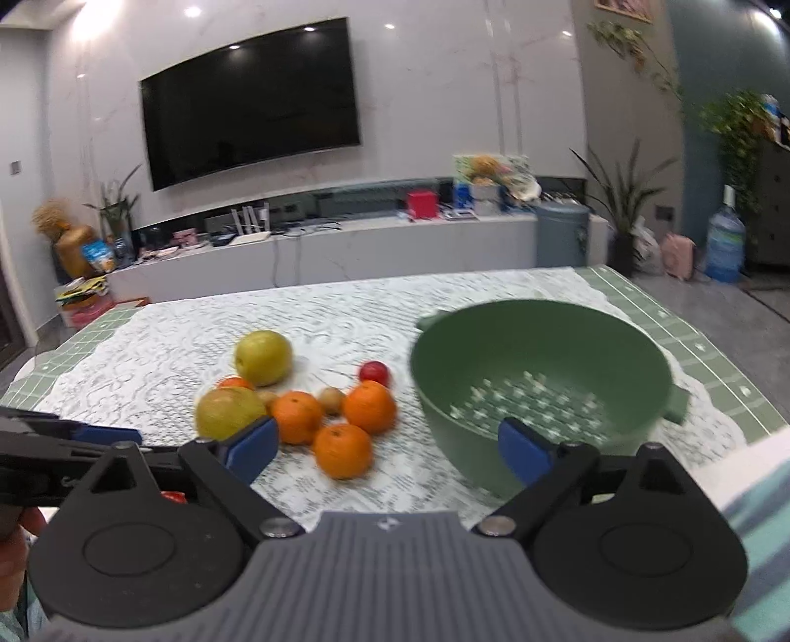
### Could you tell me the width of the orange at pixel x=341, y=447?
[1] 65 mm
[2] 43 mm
[2] 43 mm

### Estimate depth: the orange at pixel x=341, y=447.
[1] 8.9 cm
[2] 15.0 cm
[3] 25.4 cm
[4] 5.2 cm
[3] 25.4 cm

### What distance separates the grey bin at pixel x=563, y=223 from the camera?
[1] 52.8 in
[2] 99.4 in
[1] 52.8 in

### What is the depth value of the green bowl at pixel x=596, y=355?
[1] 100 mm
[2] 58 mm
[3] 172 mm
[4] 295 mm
[4] 295 mm

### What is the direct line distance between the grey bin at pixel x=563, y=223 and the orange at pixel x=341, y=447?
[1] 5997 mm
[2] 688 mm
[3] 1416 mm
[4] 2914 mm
[3] 1416 mm

